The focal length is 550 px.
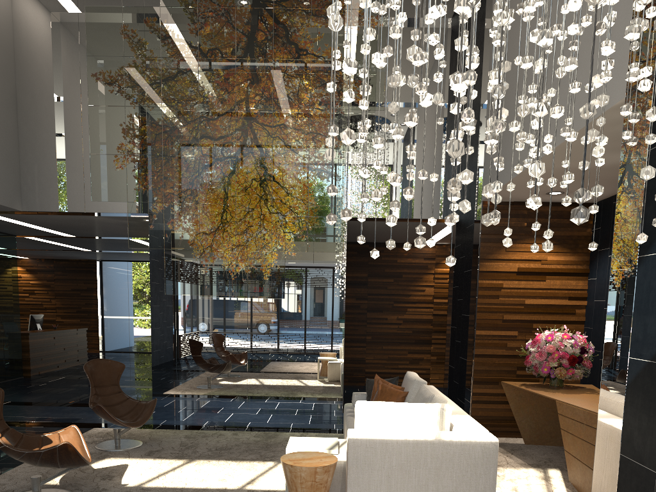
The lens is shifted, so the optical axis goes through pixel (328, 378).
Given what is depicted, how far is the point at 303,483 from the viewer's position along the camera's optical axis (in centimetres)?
363

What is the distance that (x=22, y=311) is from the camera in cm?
1680

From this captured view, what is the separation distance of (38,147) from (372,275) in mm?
5894

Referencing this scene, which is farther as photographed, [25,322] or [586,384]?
[25,322]

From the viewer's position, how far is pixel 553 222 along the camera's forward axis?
6.40 m

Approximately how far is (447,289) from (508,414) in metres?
4.62

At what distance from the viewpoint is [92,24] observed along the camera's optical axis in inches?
261

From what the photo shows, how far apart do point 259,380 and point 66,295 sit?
446 inches

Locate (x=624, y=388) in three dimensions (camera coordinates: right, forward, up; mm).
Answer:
(1694, 3151, -56)

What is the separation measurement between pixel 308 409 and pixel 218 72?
4522mm

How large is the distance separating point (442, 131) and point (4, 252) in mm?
8232

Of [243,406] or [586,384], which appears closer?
[586,384]

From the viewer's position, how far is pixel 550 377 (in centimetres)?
587

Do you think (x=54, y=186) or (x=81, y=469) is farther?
(x=54, y=186)

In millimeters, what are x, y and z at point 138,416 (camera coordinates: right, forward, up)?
(-2023, 5904, -406)

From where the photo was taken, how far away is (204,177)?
269 inches

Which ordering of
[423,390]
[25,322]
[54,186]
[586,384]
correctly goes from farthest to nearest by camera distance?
1. [25,322]
2. [54,186]
3. [586,384]
4. [423,390]

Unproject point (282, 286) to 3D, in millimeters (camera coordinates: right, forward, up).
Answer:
(-655, 7903, 1317)

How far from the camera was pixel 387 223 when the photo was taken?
88.8 inches

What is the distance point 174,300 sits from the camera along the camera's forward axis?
795cm

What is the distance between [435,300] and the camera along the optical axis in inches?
424

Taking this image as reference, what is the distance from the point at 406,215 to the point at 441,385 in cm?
422

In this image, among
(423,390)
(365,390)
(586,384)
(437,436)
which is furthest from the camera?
(365,390)
